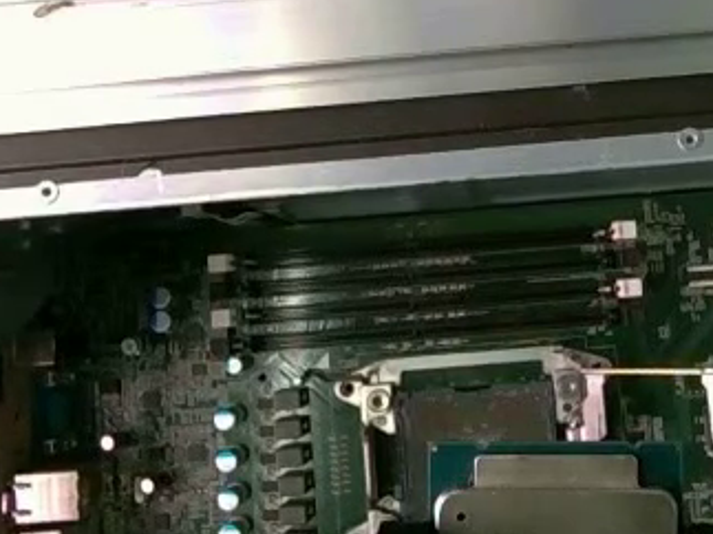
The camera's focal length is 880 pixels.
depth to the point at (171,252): 35.0cm
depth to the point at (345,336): 33.6cm
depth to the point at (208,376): 34.6cm
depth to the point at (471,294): 32.7cm
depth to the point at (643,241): 31.7cm
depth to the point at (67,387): 35.4cm
